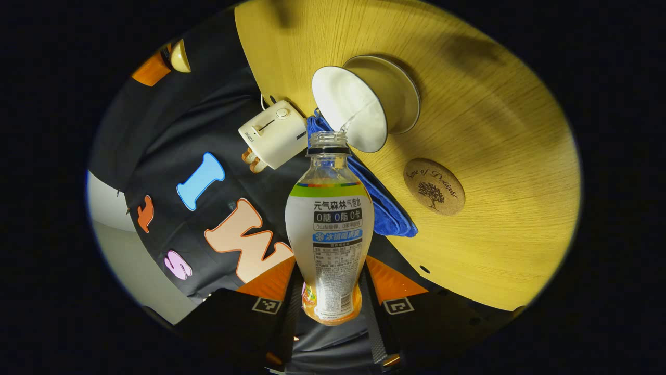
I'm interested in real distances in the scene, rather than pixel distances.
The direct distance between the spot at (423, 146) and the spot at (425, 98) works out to 6.1 centimeters.
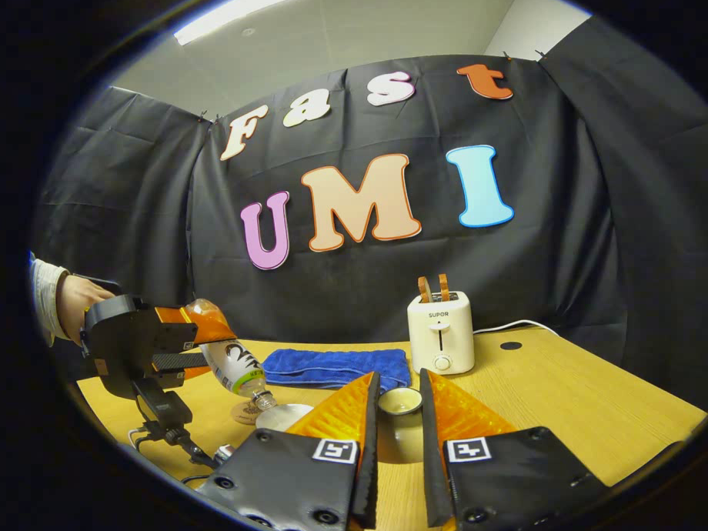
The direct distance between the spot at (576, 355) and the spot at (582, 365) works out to 6.2 centimeters.
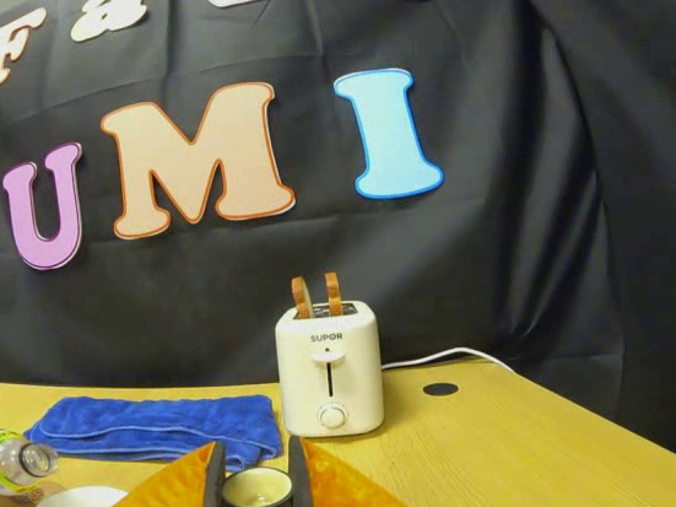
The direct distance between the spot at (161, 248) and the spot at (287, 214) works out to 28.4 centimeters.
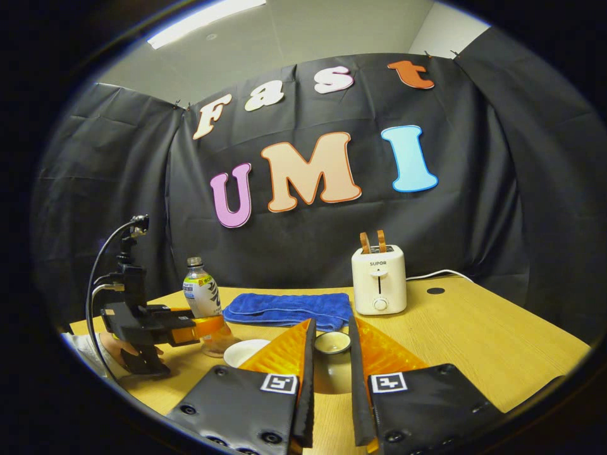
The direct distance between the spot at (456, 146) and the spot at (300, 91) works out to 89.3 centimeters.
